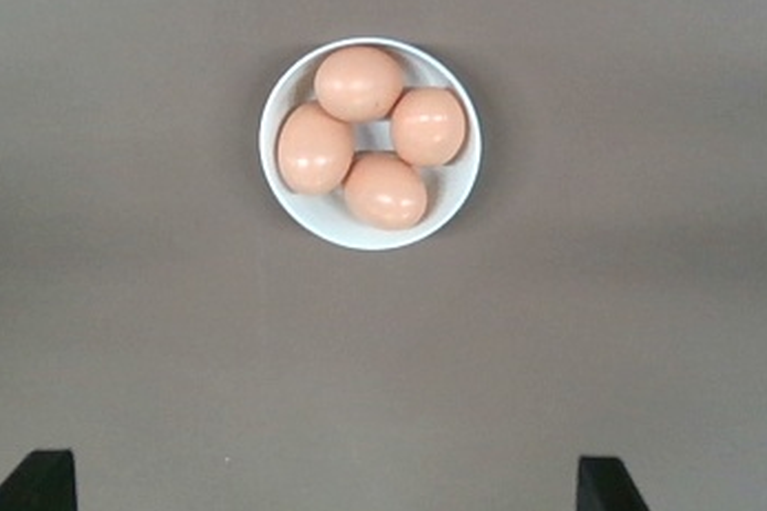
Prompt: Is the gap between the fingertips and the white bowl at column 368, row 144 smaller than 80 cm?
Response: yes

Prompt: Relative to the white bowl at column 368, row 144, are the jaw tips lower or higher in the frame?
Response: lower

